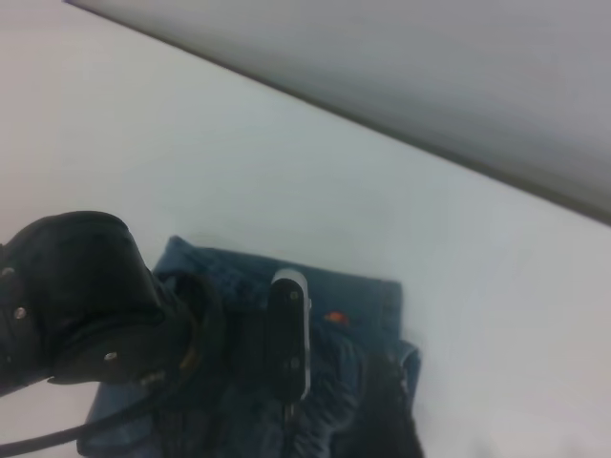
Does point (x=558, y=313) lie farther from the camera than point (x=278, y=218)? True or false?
False.
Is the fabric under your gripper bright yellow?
No, the fabric under the gripper is dark blue.
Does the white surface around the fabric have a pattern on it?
No, the white surface looks plain and smooth.
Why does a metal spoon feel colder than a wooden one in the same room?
Metal conducts heat away from your hand faster than wood does.
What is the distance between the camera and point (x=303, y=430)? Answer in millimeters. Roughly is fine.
The photo places point (x=303, y=430) at a depth of 459 millimetres.
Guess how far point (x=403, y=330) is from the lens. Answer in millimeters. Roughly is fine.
The depth of point (x=403, y=330) is 491 millimetres.
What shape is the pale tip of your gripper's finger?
Rounded
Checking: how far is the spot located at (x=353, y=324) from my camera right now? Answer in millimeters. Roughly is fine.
Along the camera's viewing axis, the spot located at (x=353, y=324) is 497 millimetres out.
